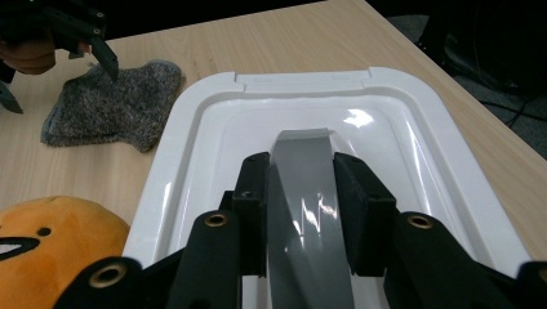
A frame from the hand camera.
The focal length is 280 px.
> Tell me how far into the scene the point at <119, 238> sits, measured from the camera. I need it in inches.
7.4 inches
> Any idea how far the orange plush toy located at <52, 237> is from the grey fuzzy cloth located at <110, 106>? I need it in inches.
7.5 inches
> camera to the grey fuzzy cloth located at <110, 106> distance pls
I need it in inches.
12.3 inches
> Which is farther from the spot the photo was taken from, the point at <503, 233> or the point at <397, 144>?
The point at <397, 144>
